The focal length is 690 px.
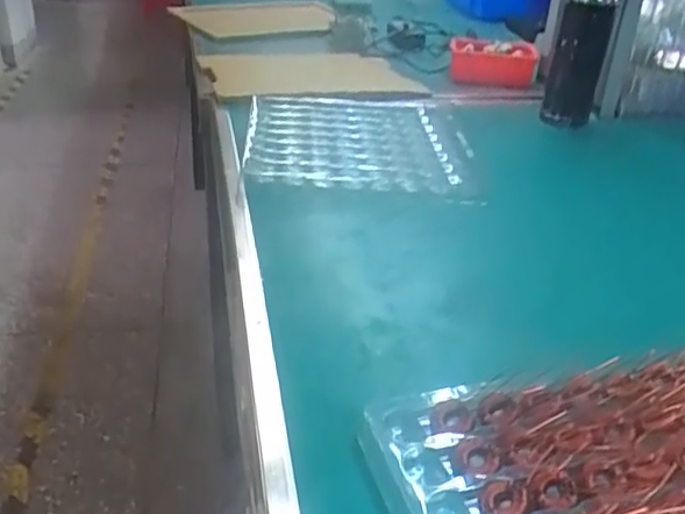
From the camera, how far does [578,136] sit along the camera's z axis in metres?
1.11

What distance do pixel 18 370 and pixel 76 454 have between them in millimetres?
348

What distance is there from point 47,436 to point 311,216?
887 mm

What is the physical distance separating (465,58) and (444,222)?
24.84 inches

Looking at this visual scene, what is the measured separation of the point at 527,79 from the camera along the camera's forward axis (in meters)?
1.31

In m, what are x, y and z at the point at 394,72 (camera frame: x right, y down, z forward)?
(0.108, -0.381, 1.418)

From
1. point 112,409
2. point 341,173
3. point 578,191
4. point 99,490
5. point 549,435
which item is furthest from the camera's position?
point 112,409

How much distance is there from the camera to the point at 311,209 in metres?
0.76

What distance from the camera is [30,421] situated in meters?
1.34

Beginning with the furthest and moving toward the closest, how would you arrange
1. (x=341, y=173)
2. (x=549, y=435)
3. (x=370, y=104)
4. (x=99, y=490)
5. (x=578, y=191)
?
1. (x=99, y=490)
2. (x=370, y=104)
3. (x=578, y=191)
4. (x=341, y=173)
5. (x=549, y=435)

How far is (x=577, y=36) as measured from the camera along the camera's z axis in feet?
3.46

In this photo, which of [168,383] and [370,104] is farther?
[168,383]

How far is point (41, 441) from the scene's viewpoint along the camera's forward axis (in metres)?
1.32

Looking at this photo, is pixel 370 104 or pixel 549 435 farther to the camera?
pixel 370 104

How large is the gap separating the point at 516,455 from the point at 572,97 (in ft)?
2.64

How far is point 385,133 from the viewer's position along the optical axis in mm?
964

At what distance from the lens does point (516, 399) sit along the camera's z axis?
464mm

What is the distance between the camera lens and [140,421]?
1427 mm

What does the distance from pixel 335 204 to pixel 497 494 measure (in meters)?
0.44

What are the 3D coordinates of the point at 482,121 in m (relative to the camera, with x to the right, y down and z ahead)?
(0.211, -0.205, 1.037)

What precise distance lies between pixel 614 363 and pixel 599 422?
69 millimetres

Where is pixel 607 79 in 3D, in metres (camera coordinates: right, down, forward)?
(0.419, -0.280, 1.083)

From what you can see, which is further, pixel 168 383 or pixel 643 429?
pixel 168 383
